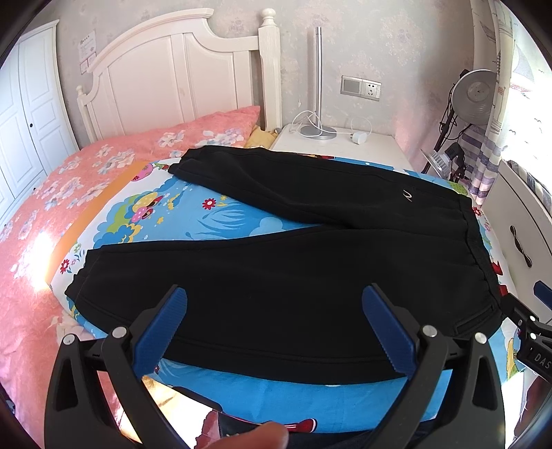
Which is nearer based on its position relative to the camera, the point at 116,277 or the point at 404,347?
the point at 404,347

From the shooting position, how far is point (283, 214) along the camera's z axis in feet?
1.282

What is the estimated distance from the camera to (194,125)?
777mm

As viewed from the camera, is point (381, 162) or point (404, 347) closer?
point (404, 347)

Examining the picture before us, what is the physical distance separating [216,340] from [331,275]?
18.1 centimetres

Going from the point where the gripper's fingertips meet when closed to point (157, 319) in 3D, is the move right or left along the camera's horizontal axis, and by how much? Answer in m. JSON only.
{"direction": "left", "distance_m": 0.052}

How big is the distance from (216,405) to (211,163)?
55.0 centimetres

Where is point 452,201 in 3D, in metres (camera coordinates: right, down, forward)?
(0.445, -0.066, 0.392)

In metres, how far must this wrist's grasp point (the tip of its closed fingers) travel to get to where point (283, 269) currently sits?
0.178

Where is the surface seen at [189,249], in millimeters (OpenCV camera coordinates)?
(-149, 38, 346)

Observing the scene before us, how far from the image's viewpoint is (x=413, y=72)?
1.854ft

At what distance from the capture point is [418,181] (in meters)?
0.460

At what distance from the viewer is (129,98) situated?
0.859 meters

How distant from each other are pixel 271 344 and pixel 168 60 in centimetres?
117.7

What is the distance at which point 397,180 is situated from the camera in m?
0.458

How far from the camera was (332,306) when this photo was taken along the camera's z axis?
0.856 ft

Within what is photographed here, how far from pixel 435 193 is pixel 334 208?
12.42 inches

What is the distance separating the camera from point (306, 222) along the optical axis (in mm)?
376

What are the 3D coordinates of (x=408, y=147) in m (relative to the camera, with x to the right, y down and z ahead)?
(0.644, -0.385, 0.823)

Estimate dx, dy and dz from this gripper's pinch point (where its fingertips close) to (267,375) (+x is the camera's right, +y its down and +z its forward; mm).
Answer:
(-10, 140, 75)

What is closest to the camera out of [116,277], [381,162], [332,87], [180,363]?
[180,363]

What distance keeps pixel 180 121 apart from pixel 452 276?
1.233 metres

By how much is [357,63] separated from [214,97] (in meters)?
0.654

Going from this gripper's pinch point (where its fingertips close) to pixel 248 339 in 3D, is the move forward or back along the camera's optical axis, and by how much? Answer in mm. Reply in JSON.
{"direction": "forward", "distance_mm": 108}

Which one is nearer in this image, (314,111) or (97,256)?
(97,256)

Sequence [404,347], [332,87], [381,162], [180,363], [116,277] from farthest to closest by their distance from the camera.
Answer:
[332,87], [381,162], [116,277], [180,363], [404,347]

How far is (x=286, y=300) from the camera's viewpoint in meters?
0.272
